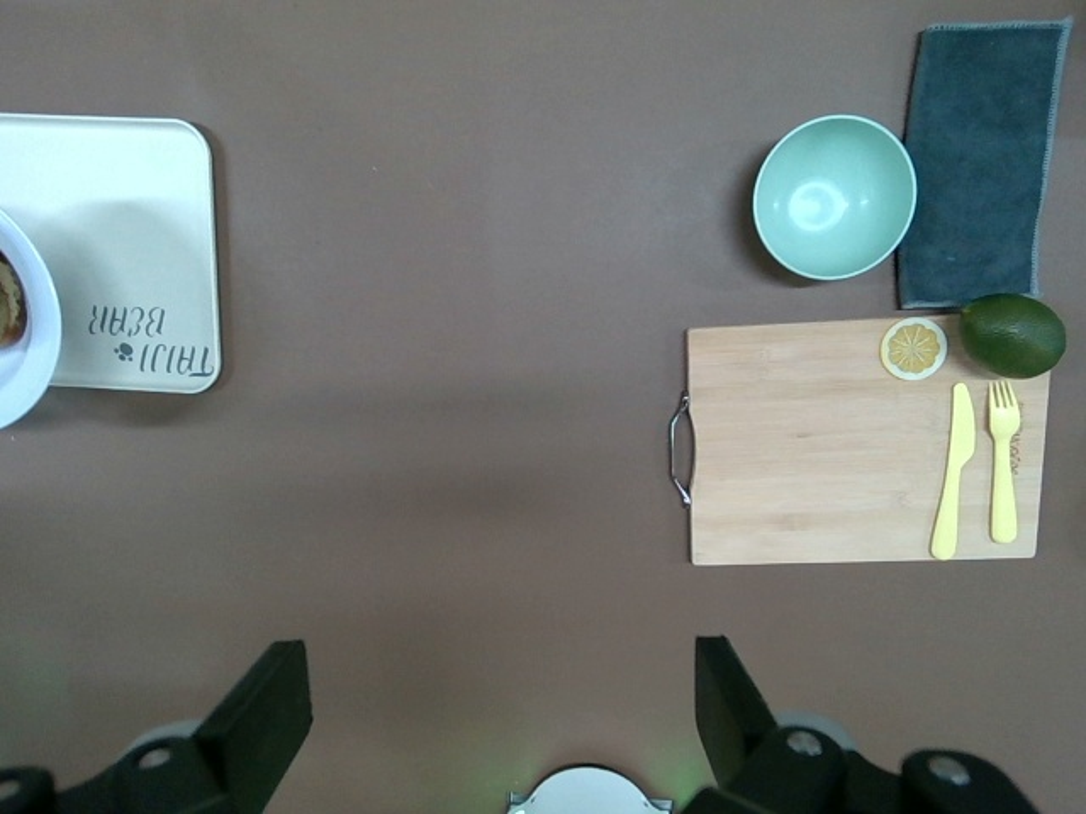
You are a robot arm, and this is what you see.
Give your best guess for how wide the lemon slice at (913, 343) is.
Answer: Just about 58 mm.
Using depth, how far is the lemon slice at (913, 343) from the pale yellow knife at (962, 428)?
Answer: Straight line: 96 mm.
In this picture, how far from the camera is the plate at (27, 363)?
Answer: I'd estimate 578 mm.
